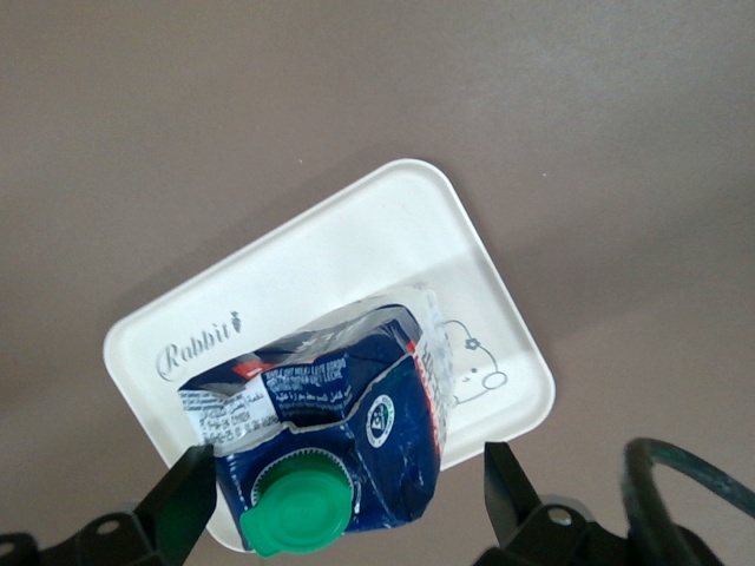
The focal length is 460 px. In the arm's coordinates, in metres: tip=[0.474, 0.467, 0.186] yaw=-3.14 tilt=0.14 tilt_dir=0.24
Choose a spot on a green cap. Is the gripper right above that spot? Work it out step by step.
Green cap: at (296, 504)
Going straight down, the gripper lands at: (350, 450)
Offset right in the picture ≈ -0.009 m
Offset up in the picture ≈ 0.002 m
Picture right, in the arm's axes = (cos(yaw), sin(yaw)) = (cos(-3.14), sin(-3.14)) = (-1.000, -0.002)
Picture up, in the arm's axes = (-sin(yaw), cos(yaw)) = (0.002, -1.000)
Move = offset right × picture right + offset up × picture up = -0.009 × (-1.000, -0.002) + 0.002 × (0.002, -1.000) = (0.009, -0.002) m
Goal = tip + move = (0.474, 0.467) + (0.009, -0.002) = (0.483, 0.465) m
Distance to move = √(0.009² + (-0.002)²) = 0.009 m
Lined up (within 0.02 m)? 0.009 < 0.02, so yes
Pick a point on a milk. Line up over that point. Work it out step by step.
Milk: at (342, 401)
Going straight down, the gripper lands at: (350, 450)
Offset right in the picture ≈ 0.001 m
Offset up in the picture ≈ 0.025 m
Picture right, in the arm's axes = (cos(yaw), sin(yaw)) = (cos(-3.14), sin(-3.14)) = (-1.000, -0.002)
Picture up, in the arm's axes = (-sin(yaw), cos(yaw)) = (0.002, -1.000)
Move = offset right × picture right + offset up × picture up = 0.001 × (-1.000, -0.002) + 0.025 × (0.002, -1.000) = (-0.001, -0.025) m
Goal = tip + move = (0.474, 0.467) + (-0.001, -0.025) = (0.473, 0.442) m
Distance to move = √((-0.001)² + (-0.025)²) = 0.025 m
Lined up before moving (within 0.02 m)? 0.025 ≥ 0.02, so no
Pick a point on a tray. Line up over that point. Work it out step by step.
Tray: at (354, 258)
Going straight down, the gripper lands at: (350, 450)
Offset right in the picture ≈ -0.030 m
Offset up in the picture ≈ 0.052 m
Picture right, in the arm's axes = (cos(yaw), sin(yaw)) = (cos(-3.14), sin(-3.14)) = (-1.000, -0.002)
Picture up, in the arm's axes = (-sin(yaw), cos(yaw)) = (0.002, -1.000)
Move = offset right × picture right + offset up × picture up = -0.030 × (-1.000, -0.002) + 0.052 × (0.002, -1.000) = (0.030, -0.052) m
Goal = tip + move = (0.474, 0.467) + (0.030, -0.052) = (0.504, 0.415) m
Distance to move = √(0.030² + (-0.052)²) = 0.060 m
Lined up before moving (within 0.02 m)? 0.060 ≥ 0.02, so no
